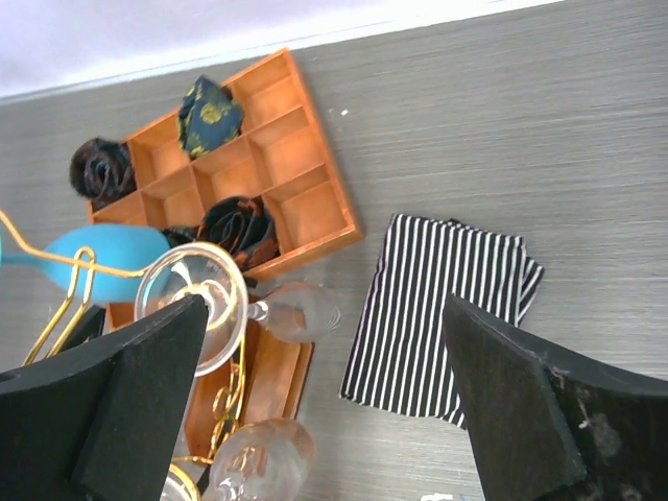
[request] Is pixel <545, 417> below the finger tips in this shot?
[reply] Yes.
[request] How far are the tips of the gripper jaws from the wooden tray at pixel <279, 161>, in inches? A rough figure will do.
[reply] ~17 in.
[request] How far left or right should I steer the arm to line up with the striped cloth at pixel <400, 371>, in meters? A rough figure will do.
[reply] 0.08 m right.
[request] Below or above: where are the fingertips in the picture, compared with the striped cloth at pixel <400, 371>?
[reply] Above.
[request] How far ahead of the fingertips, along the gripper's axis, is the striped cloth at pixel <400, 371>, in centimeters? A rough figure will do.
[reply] ~11 cm.
